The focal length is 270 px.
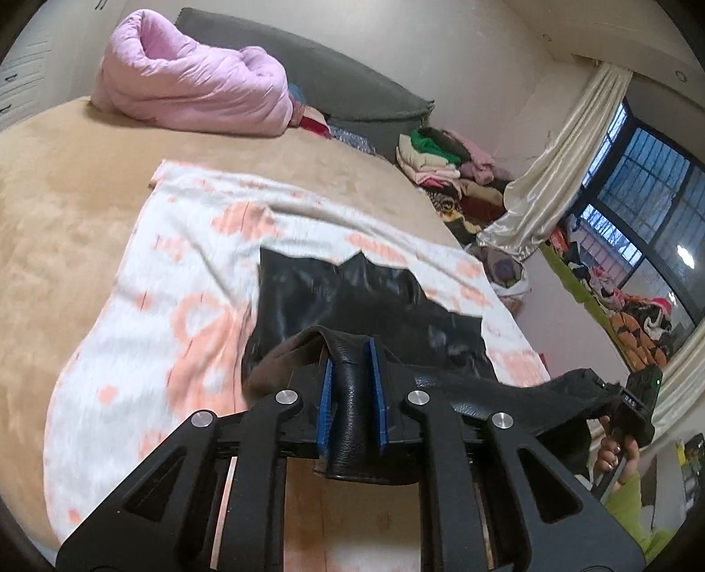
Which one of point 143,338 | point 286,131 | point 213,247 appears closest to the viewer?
point 143,338

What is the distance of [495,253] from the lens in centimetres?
173.4

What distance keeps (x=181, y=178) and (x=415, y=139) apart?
1.763 m

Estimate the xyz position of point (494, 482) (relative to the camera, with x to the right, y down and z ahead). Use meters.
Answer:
(0.037, 0.051, 0.050)

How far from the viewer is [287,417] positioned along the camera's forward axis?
0.071m

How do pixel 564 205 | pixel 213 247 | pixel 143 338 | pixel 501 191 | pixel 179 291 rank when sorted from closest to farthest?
1. pixel 143 338
2. pixel 179 291
3. pixel 213 247
4. pixel 564 205
5. pixel 501 191

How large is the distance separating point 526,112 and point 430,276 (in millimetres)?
2648

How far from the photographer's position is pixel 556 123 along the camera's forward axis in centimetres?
162.3

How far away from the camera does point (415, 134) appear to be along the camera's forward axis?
1.815 metres

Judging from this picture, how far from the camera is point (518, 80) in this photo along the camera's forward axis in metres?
1.769

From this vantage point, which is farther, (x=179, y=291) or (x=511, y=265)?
(x=511, y=265)

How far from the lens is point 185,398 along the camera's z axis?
202 millimetres

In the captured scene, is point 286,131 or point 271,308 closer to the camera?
point 271,308

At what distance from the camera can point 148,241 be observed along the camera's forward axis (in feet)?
1.018

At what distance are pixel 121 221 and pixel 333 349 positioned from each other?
0.423m

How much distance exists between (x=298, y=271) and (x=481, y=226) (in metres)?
1.909

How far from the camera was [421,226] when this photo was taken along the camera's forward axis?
3.280 feet

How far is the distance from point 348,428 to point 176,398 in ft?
0.653

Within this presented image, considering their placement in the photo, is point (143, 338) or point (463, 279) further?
point (463, 279)

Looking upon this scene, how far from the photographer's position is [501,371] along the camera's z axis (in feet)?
1.712

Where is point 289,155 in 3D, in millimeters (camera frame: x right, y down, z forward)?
(-233, -480, 911)

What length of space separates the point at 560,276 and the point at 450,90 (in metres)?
1.777

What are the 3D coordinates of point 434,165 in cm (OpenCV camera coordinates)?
(54.6, -79.9, 163.9)
